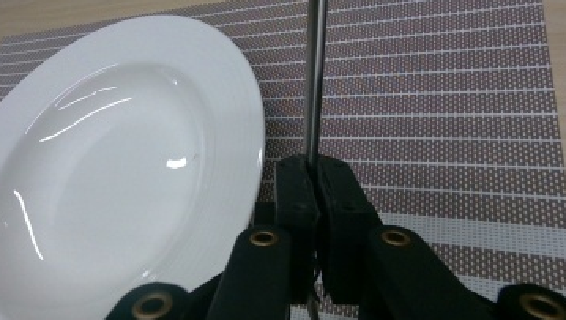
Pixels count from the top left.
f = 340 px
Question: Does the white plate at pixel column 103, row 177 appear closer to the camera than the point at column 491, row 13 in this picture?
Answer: No.

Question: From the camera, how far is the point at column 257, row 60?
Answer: 21.7 centimetres.

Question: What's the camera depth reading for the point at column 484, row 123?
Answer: 15.6 centimetres.

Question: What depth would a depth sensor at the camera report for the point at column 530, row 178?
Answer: 14.1 centimetres.

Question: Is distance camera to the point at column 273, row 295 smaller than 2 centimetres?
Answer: No.

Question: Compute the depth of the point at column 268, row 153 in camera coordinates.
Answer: 18.5 centimetres.

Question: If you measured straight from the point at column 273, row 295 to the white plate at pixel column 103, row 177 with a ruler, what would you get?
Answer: 18.9 centimetres.

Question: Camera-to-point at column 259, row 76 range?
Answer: 21.1 centimetres.

